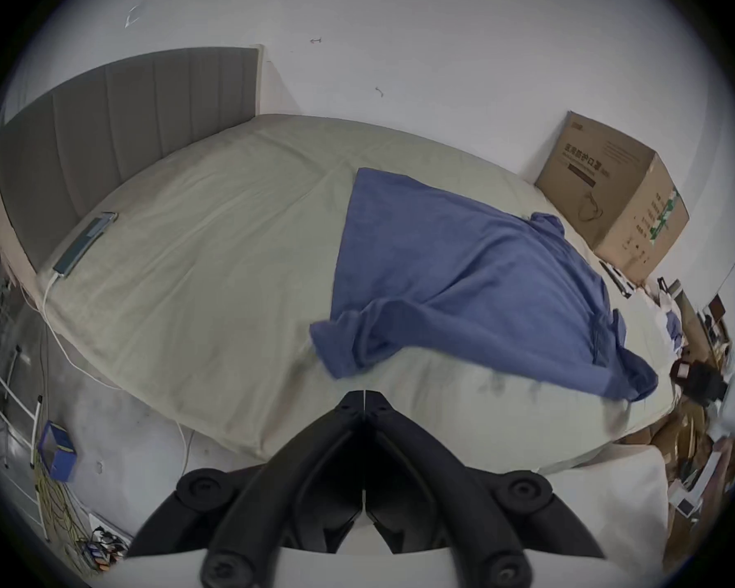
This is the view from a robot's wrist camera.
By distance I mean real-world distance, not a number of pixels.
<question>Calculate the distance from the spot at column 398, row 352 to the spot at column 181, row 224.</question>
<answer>Somewhere around 34.3 centimetres.</answer>
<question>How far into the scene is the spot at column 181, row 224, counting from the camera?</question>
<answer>Approximately 26.2 centimetres.</answer>
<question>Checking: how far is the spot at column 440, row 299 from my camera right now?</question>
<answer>Approximately 25.5 centimetres.</answer>
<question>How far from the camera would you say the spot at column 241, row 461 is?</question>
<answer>About 12.5 centimetres.</answer>
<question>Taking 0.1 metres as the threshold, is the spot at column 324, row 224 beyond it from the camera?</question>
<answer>Yep.</answer>
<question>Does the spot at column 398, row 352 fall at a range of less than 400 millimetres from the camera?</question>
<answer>Yep.</answer>
